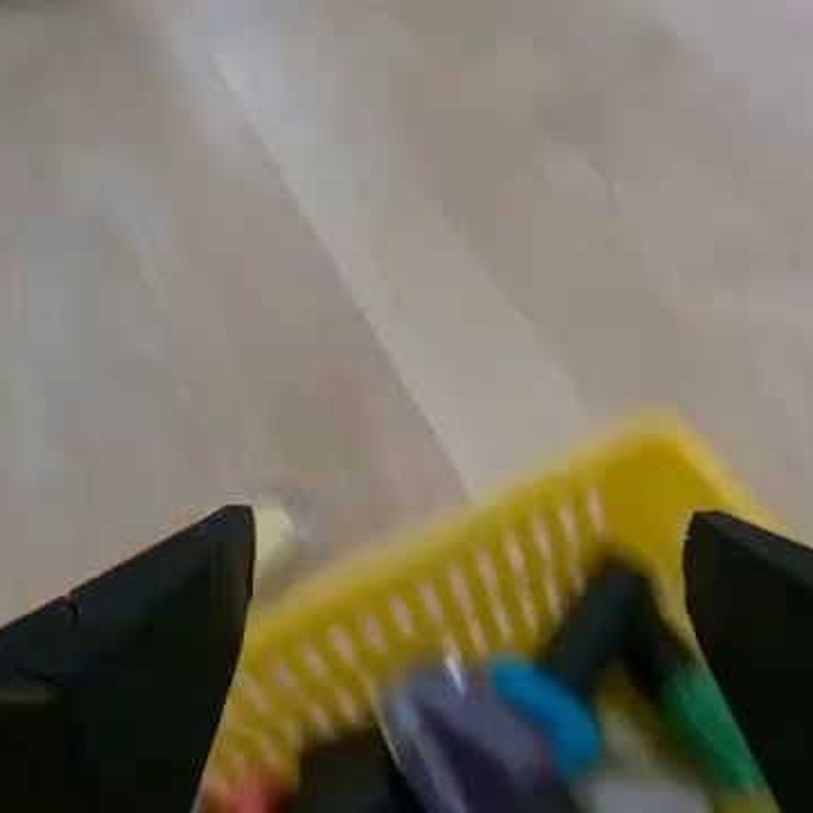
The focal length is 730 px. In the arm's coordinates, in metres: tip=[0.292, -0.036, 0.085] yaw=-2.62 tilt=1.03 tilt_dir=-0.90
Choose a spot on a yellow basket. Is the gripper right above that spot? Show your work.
Yellow basket: pixel (434, 574)
Going straight down, the gripper lands at: (505, 655)
Gap right in the image ≈ -0.012 m
Gap up in the image ≈ 0.013 m
Image right, in the arm's axes = (cos(yaw), sin(yaw)) = (cos(-2.62), sin(-2.62)) = (-0.867, -0.498)
Image up, in the arm's axes = (-sin(yaw), cos(yaw)) = (0.498, -0.867)
Move = gap right × image right + gap up × image up = -0.012 × (-0.867, -0.498) + 0.013 × (0.498, -0.867) = (0.017, -0.005) m
Target = tip + move = (0.292, -0.036) + (0.017, -0.005) = (0.309, -0.041) m
Distance to move = √(0.017² + (-0.005)²) = 0.018 m
Lined up (within 0.02 m)? 0.018 < 0.02, so yes
